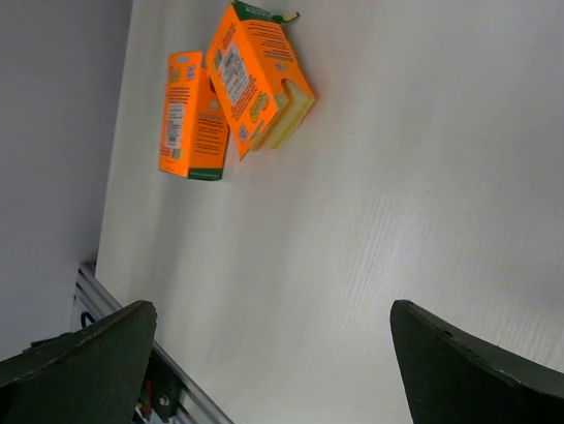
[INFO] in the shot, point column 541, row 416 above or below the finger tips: below
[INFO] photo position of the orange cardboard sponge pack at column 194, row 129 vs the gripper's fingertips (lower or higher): higher
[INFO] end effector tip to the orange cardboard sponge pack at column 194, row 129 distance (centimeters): 33
